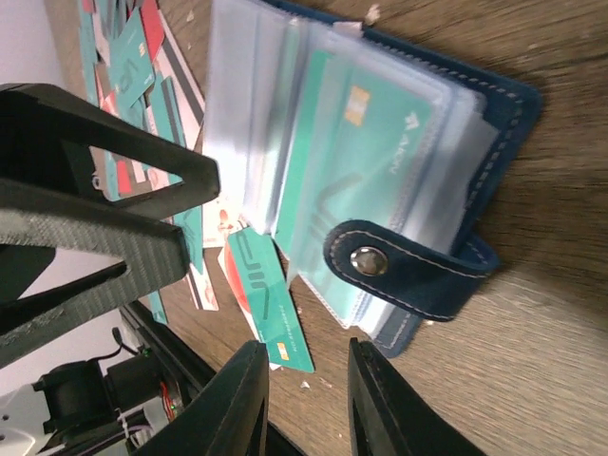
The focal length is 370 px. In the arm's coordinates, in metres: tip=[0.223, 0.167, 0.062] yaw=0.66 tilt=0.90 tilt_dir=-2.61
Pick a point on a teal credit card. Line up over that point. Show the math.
Teal credit card: pixel (362, 125)
Spot straight below the gripper: (430, 297)
Error right in the image: about -0.024 m
Error up in the image: about 0.055 m
Image right, in the arm's axes = (cos(yaw), sin(yaw)) = (cos(0.66), sin(0.66)) = (0.790, 0.613)
Image up, in the arm's axes = (-sin(yaw), cos(yaw)) = (-0.613, 0.790)
Move = error right * image right + error up * image up = -0.024 * (0.790, 0.613) + 0.055 * (-0.613, 0.790) = (-0.053, 0.029) m
New position = tip + move = (0.223, 0.167) + (-0.053, 0.029) = (0.170, 0.196) m
Length of the move = sqrt((-0.053)^2 + 0.029^2) = 0.060 m
Already lined up (within 0.02 m)? 0.060 >= 0.02, so no
